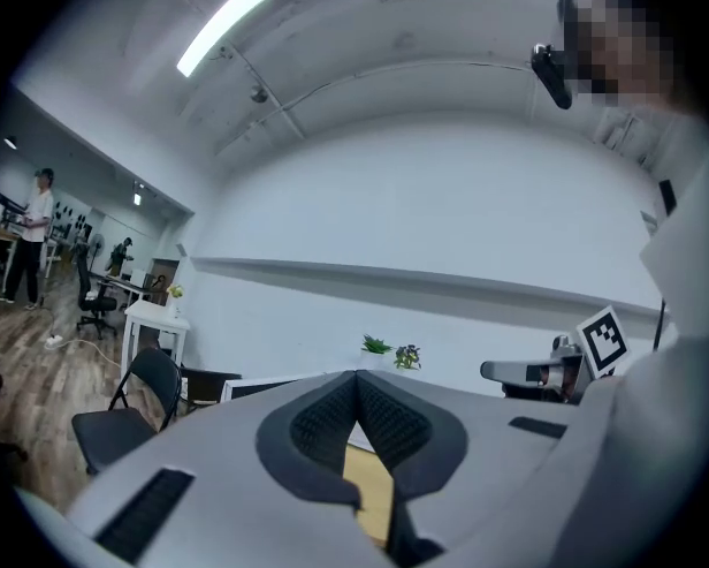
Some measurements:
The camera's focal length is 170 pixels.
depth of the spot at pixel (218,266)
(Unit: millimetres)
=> 1746 millimetres
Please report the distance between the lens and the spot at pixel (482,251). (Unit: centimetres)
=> 66.8 centimetres
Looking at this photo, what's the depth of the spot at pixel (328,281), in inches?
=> 43.1 inches
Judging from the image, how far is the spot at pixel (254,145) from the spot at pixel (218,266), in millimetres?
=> 1716 millimetres
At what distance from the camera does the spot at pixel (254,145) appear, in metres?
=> 1.829 metres
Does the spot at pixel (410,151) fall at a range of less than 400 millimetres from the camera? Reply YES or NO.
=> NO
